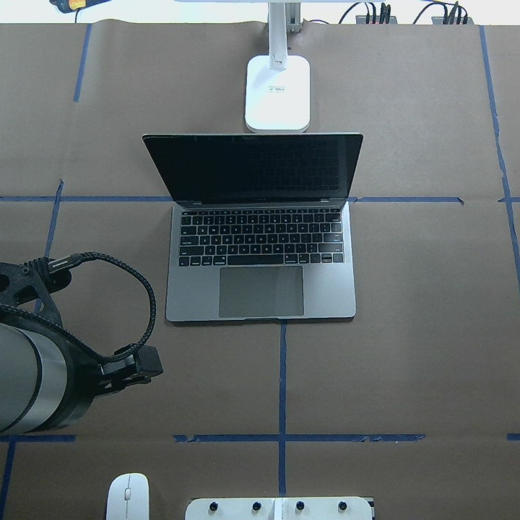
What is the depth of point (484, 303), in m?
0.830
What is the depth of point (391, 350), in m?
0.803
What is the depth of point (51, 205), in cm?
89.2
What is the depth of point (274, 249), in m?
0.854
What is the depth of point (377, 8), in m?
1.133
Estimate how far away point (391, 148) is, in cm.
93.7
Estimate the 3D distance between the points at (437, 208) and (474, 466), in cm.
42.3
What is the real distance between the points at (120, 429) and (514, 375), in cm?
61.1
